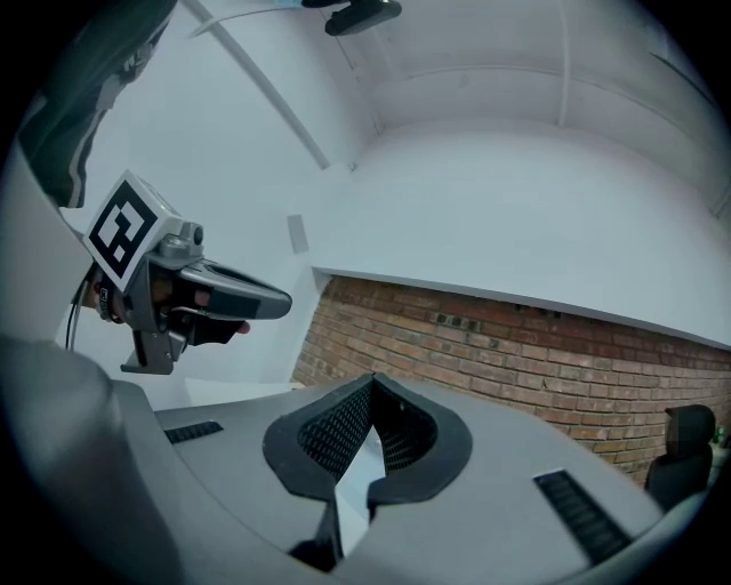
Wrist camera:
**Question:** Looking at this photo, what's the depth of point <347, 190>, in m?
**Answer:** Looks like 1.154 m.

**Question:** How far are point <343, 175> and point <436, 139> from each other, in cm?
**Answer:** Approximately 76.8 cm.

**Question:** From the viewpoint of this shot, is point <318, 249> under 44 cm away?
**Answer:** No

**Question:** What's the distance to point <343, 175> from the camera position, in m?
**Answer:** Approximately 1.129 m.

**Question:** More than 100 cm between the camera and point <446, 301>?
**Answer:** No

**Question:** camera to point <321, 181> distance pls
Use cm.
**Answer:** 105.3 cm from the camera.

